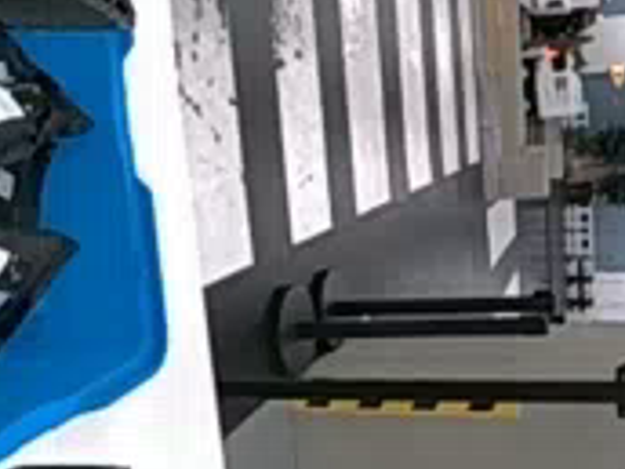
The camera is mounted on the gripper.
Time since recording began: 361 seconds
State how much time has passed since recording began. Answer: 361 seconds
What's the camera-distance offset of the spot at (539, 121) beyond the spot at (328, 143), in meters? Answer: approx. 5.81 m
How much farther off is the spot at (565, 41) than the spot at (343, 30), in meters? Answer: approx. 6.14 m
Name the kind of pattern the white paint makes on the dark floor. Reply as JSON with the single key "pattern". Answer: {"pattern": "stripes"}
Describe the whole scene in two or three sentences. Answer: The view appears turned on its side, with a white-edged blue surface on the left holding several dark, shiny items. Beyond it is a dark floor painted with white bars like a pedestrian crossing, along with black posts on round bases. Blurry white and dark objects fill the background on the right.
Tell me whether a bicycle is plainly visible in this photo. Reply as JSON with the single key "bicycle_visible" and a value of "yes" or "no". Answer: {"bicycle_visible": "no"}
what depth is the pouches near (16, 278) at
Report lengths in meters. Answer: approx. 0.44 m
